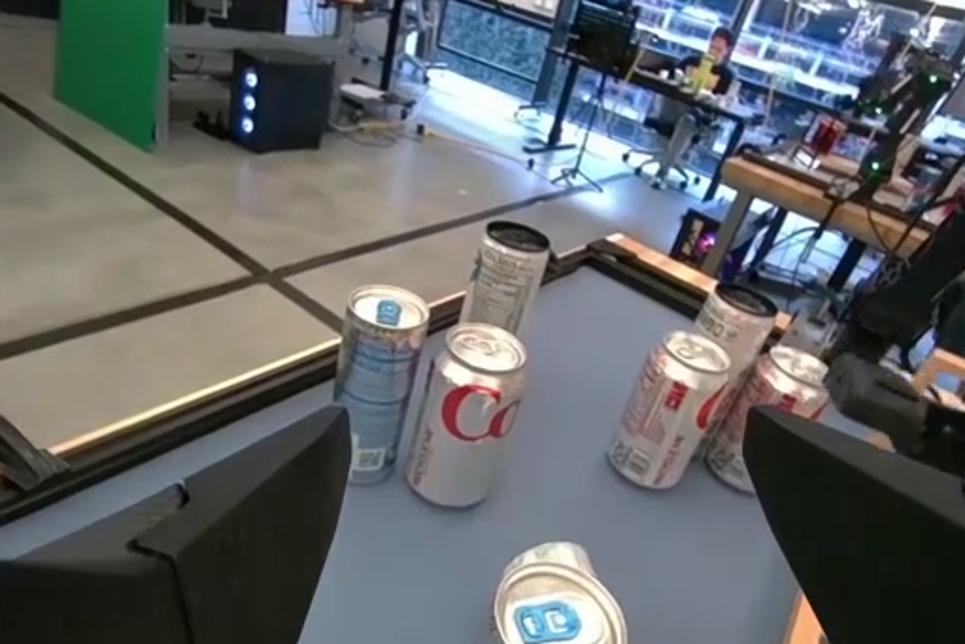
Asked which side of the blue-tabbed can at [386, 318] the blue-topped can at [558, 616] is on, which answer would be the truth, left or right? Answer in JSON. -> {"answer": "right"}
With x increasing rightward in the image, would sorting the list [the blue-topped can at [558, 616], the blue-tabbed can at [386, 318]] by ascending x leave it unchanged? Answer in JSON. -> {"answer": "no"}
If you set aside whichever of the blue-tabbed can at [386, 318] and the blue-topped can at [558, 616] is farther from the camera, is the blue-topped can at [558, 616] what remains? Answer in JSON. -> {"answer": "yes"}
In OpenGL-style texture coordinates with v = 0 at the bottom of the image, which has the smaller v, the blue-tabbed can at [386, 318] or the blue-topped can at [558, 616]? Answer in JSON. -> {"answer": "the blue-topped can"}
